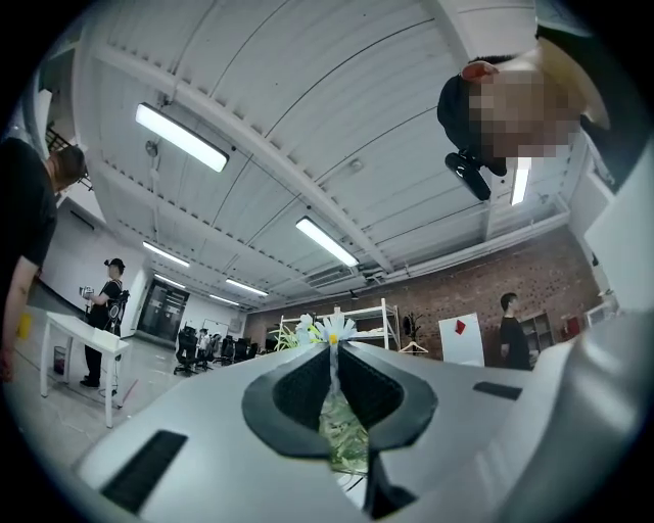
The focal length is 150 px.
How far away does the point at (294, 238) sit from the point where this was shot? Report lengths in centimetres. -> approx. 261.8 cm
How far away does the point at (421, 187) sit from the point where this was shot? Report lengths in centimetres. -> approx. 160.3 cm
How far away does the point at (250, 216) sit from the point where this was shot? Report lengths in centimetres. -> approx. 215.7 cm
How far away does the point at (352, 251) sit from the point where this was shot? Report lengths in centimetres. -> approx. 287.7 cm
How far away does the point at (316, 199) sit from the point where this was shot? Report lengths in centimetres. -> approx. 169.4 cm
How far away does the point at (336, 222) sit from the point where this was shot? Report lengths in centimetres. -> approx. 198.7 cm
